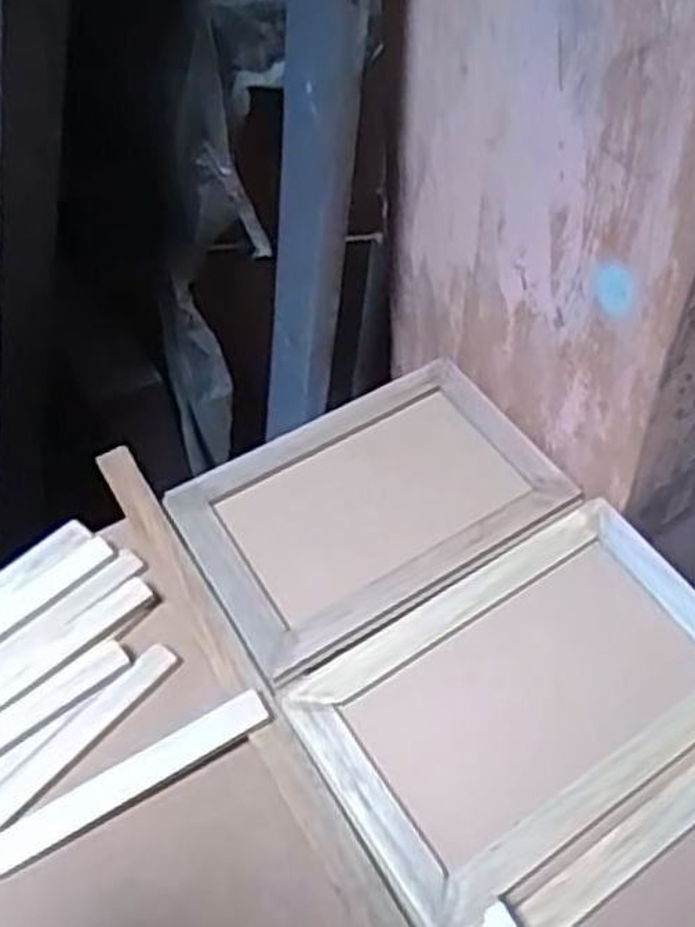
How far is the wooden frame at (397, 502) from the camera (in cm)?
81.3
